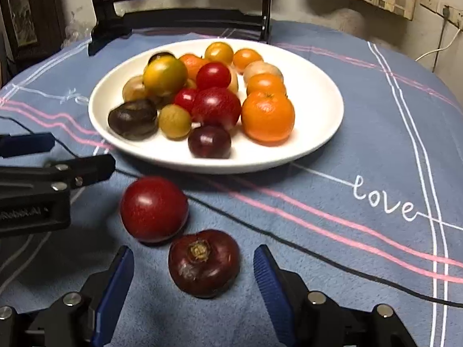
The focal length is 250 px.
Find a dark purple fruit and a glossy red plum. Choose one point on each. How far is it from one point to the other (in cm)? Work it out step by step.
Dark purple fruit: pixel (204, 263), depth ≈ 12.8 cm
Glossy red plum: pixel (154, 209), depth ≈ 13.8 cm
Gap in the image plane ≈ 4.0 cm
Depth gap = 13.8 - 12.8 = 1.0 cm
Total distance = √(gap in the image plane² + depth gap²) = √(4.0² + 1.0²) = 4.1 cm
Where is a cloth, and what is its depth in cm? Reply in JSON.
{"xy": [339, 247], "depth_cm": 14.1}
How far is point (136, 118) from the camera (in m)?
0.195
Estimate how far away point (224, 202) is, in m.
0.174
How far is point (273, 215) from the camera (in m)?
0.163
